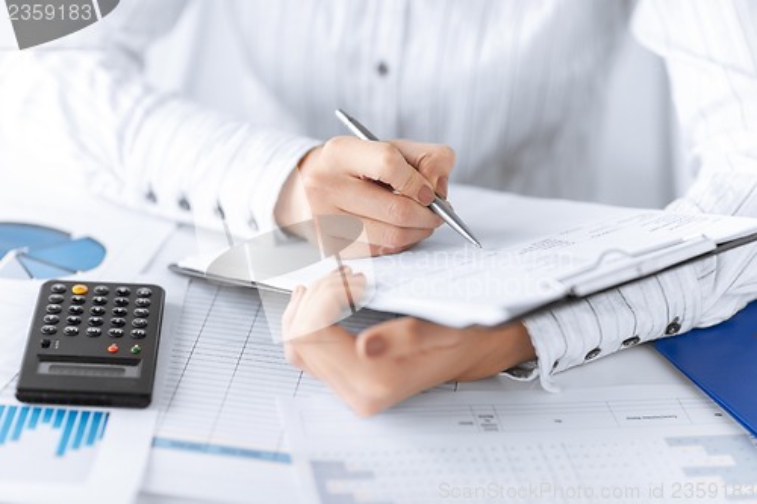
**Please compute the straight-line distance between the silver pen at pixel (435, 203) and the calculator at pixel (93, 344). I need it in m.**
0.259m

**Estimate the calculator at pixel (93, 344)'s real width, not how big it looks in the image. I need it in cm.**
9.3cm

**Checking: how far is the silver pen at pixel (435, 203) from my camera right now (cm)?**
100.6cm

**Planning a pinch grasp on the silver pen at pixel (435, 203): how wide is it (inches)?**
0.4in

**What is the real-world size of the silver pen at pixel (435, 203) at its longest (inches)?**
5.6in

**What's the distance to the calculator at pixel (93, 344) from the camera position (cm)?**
92.3cm

